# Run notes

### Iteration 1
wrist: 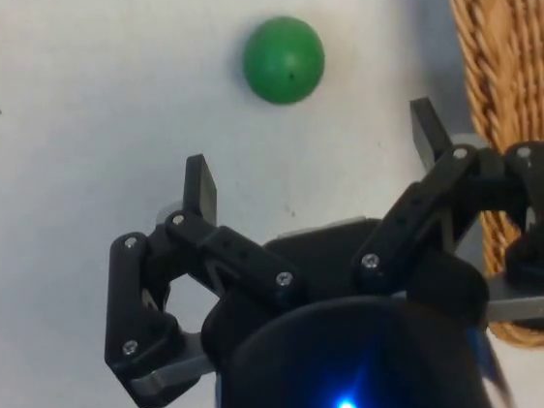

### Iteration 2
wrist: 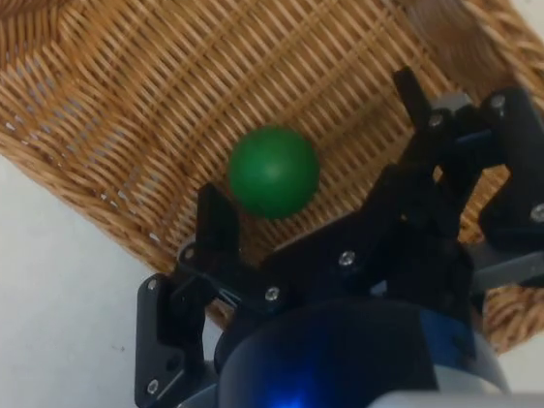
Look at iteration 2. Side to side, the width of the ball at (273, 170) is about 1.7 inches.
